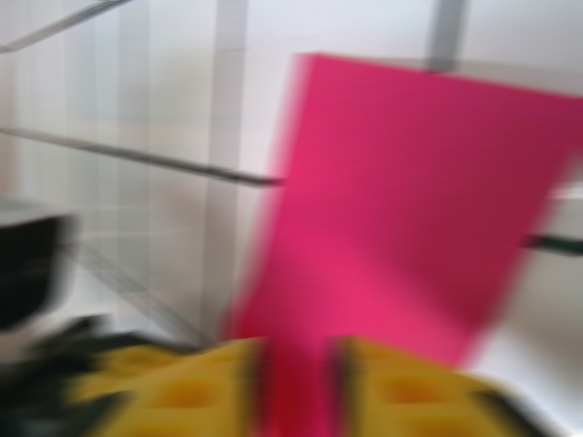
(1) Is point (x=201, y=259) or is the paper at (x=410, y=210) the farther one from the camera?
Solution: Point (x=201, y=259) is more distant.
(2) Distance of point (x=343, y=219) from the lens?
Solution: Roughly 0.131m.
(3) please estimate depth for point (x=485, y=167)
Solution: The camera is 0.098m from point (x=485, y=167).
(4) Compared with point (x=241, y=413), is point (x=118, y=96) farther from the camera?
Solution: Yes
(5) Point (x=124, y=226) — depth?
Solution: Around 0.264m.
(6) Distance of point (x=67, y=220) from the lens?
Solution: Approximately 0.142m.
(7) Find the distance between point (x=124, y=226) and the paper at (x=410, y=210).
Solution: Roughly 0.220m.
